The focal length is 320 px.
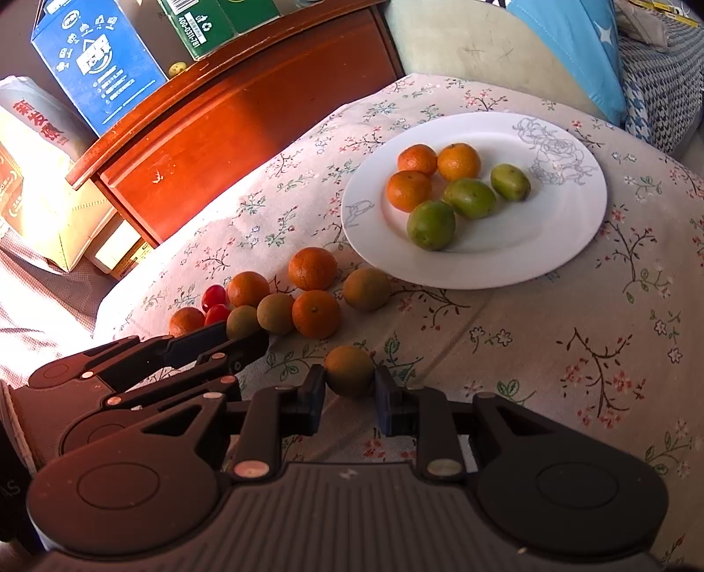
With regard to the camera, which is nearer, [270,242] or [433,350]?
[433,350]

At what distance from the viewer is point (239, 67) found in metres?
0.315

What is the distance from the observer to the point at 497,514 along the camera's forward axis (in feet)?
0.136

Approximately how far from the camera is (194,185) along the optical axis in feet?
1.262

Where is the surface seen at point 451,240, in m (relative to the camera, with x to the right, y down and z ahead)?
(0.067, -0.035, 0.200)

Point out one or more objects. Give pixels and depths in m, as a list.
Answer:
- white plate (505, 264): 0.170 m
- wooden cabinet (247, 109): 0.357 m

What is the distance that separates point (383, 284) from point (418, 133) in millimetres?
177

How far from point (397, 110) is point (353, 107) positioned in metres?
0.084

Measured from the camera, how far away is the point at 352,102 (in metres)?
0.416

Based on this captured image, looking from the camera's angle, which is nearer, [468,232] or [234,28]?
[468,232]

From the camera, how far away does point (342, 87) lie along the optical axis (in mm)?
394

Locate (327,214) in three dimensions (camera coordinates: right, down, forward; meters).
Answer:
(-0.017, -0.071, 0.283)

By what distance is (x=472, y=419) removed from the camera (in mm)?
84

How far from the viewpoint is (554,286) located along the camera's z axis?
0.161 meters

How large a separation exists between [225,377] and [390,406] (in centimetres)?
8.1

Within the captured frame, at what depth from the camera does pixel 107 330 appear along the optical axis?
32.3cm

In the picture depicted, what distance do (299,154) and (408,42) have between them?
241mm

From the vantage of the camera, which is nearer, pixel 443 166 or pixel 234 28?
pixel 443 166
